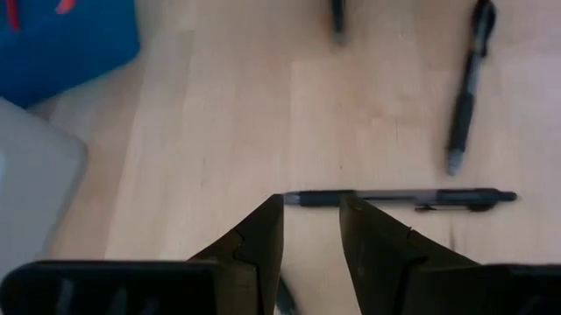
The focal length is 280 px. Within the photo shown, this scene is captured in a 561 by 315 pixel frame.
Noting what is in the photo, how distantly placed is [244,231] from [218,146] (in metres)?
0.154

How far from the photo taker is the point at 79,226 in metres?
0.223

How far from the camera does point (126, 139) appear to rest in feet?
0.793

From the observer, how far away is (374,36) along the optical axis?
222 millimetres

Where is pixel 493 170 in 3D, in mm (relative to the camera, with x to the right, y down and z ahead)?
(130, 6, 173)

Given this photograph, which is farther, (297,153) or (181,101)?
(181,101)

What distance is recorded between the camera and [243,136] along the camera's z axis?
218 millimetres

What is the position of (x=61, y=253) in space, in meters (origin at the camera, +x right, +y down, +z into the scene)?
(-0.172, 0.072, 0.218)

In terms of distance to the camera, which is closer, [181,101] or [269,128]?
[269,128]

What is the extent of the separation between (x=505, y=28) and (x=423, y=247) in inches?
8.54

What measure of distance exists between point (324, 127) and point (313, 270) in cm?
9.8

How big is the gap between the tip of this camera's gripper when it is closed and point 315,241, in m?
0.080

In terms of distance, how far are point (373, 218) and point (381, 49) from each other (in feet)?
0.573

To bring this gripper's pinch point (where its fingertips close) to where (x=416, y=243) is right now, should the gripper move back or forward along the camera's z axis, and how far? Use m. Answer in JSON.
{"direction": "back", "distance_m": 0.041}

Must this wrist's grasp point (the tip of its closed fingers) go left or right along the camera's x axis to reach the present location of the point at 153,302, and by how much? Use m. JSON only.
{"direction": "left", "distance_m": 0.027}

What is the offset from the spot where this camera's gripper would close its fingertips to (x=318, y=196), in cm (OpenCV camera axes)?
(1.3, 0.4, 7.4)

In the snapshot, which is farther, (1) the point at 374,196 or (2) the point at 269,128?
(2) the point at 269,128

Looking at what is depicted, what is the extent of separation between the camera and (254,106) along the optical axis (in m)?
0.225

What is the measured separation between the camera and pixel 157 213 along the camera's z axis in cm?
21.2

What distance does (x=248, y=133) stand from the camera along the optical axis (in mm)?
218

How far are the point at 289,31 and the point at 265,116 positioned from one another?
0.271 feet

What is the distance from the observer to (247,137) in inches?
8.54

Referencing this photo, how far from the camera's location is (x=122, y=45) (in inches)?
10.04

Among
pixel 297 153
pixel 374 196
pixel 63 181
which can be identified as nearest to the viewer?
pixel 374 196

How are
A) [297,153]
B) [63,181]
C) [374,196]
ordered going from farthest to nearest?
[63,181]
[297,153]
[374,196]

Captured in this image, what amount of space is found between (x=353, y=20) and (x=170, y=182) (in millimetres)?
196

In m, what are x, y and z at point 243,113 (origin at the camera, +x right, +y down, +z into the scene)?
(-0.032, -0.037, 0.225)
